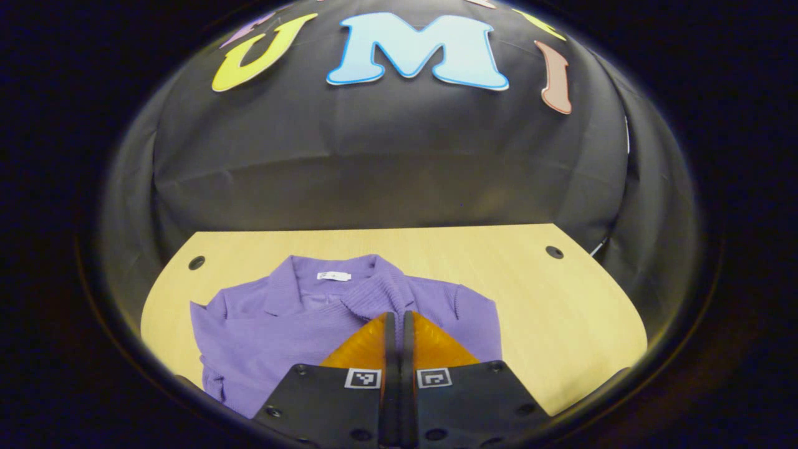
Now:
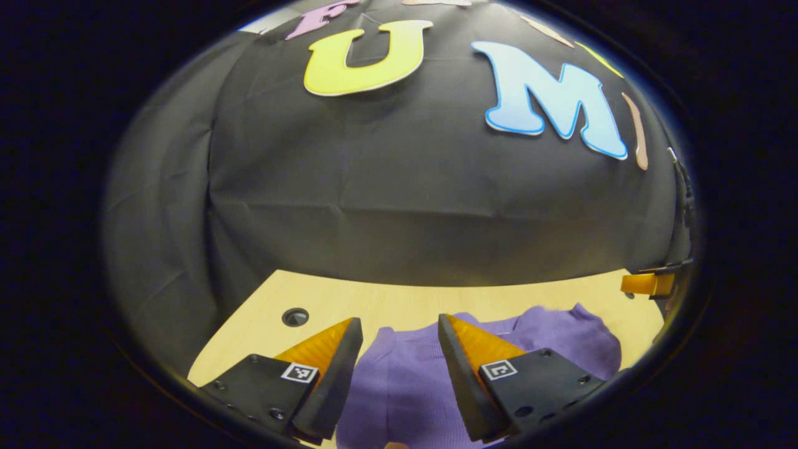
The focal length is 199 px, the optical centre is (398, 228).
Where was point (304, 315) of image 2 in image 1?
[202, 261]
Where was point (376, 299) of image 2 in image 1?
[254, 244]
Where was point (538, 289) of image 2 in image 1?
[411, 232]
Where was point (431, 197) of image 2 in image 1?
[283, 150]
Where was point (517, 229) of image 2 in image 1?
[365, 168]
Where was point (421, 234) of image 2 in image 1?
[280, 183]
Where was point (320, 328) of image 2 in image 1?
[212, 270]
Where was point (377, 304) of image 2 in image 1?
[253, 247]
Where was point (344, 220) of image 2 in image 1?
[232, 181]
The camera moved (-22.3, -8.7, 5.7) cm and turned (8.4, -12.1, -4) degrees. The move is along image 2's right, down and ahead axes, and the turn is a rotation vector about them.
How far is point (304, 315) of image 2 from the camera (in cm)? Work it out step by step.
Match in image 1: (202, 261)
Lens distortion: too large to triangulate
Depth by eye ~ 32.2 cm
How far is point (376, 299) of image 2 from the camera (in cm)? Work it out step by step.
Match in image 1: (254, 244)
Lens distortion: too large to triangulate
Depth by eye ~ 38.3 cm
